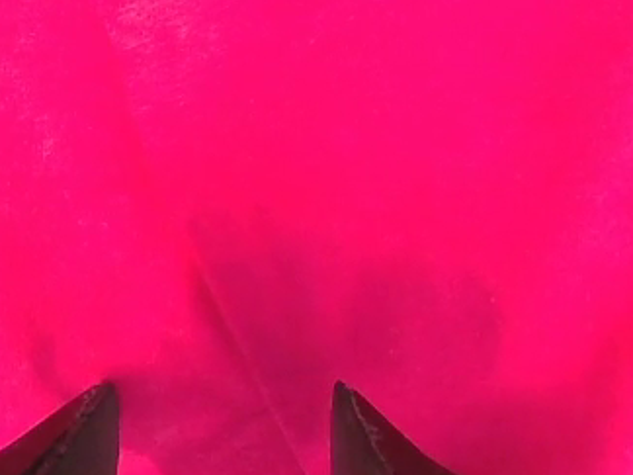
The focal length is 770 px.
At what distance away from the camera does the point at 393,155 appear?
133 mm

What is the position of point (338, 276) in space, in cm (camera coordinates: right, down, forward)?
(0.4, 0.7, 14.2)

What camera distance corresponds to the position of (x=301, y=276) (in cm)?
14.1

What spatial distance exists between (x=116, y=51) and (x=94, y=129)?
1.4 centimetres

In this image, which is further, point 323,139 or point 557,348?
point 557,348

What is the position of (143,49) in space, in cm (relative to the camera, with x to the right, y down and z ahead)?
(-2.7, -2.9, 12.1)

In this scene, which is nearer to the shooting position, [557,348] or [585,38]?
[585,38]

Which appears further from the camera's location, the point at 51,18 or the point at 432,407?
the point at 432,407

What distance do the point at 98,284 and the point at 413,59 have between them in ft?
0.22

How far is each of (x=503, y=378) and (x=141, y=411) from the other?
0.238 feet

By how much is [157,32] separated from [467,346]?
8.2 cm

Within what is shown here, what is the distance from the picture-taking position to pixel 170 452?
0.517ft

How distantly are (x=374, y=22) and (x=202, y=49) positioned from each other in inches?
1.06

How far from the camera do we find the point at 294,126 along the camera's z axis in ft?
0.42

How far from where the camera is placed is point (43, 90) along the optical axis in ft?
0.41

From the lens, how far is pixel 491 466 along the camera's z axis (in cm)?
16.2

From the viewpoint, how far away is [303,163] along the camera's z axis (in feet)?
0.43

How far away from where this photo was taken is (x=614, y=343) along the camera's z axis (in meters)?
0.15

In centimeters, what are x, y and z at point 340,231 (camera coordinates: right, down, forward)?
(0.4, -0.1, 13.8)

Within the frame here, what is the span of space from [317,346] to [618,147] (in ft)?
0.21

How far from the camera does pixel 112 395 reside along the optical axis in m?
0.14
